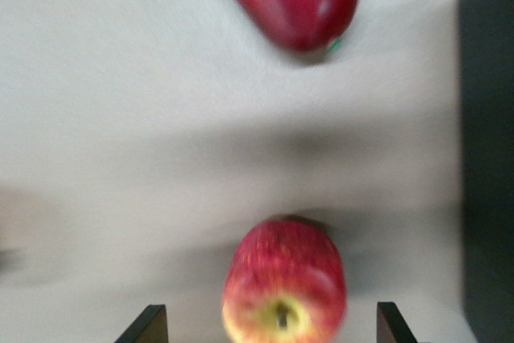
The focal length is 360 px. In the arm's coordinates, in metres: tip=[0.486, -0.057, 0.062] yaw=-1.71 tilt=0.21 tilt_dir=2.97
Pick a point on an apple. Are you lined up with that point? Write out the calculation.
Apple: at (285, 291)
Where the gripper would land: (275, 299)
Error right in the picture: about 0.005 m
Error up in the picture: about 0.005 m
Picture right, in the arm's axes = (cos(yaw), sin(yaw)) = (cos(-1.71), sin(-1.71)) = (-0.139, -0.990)
Picture up, in the arm's axes = (-sin(yaw), cos(yaw)) = (0.990, -0.139)
Move = error right * picture right + error up * picture up = 0.005 * (-0.139, -0.990) + 0.005 * (0.990, -0.139) = (0.004, -0.006) m
New position = tip + move = (0.486, -0.057) + (0.004, -0.006) = (0.490, -0.063) m
Distance to move = sqrt(0.004^2 + (-0.006)^2) = 0.007 m
Lined up (within 0.02 m)? 0.007 < 0.02, so yes
